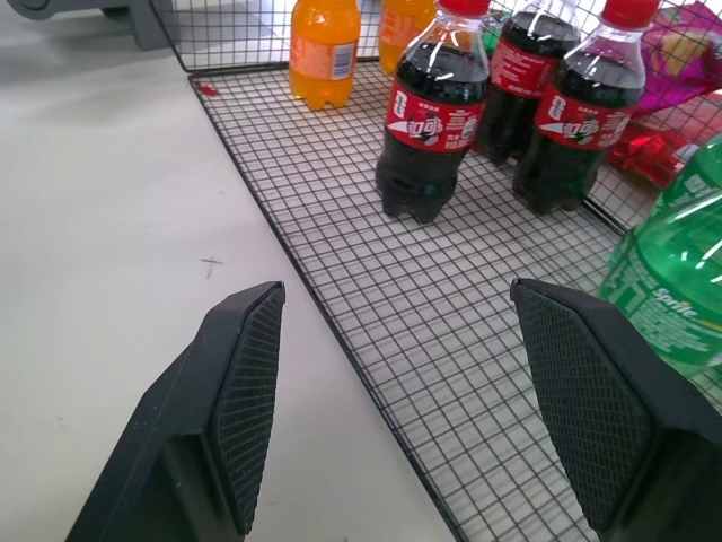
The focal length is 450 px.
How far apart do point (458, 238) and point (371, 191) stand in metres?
0.081

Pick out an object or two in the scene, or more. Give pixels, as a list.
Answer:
- mesh floor (474, 374)

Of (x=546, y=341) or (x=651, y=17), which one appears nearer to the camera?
(x=546, y=341)

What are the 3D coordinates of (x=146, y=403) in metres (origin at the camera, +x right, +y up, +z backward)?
(-0.030, -0.019, -0.063)

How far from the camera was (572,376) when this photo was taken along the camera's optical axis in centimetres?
7.6

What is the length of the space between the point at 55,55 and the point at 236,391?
0.523m

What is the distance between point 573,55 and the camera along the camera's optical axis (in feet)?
0.963

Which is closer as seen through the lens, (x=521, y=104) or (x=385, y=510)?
(x=385, y=510)

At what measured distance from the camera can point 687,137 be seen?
1.311 ft

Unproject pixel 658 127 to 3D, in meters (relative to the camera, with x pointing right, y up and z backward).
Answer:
(0.279, 0.134, -0.408)

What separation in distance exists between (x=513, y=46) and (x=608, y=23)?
0.234 ft

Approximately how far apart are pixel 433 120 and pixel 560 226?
0.538 ft

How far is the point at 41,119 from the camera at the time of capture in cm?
36.3

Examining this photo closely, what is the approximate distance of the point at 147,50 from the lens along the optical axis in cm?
44.7

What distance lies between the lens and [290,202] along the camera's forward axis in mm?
340

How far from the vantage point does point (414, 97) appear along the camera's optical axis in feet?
0.885

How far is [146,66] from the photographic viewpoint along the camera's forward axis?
1.480ft

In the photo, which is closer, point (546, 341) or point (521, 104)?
point (546, 341)
